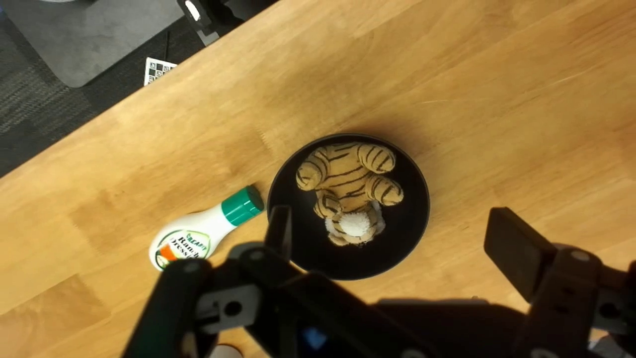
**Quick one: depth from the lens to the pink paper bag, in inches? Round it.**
I don't see a pink paper bag.

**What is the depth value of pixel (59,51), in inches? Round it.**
16 inches.

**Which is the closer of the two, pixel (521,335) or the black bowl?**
Pixel (521,335).

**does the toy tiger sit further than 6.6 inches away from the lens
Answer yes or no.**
Yes.

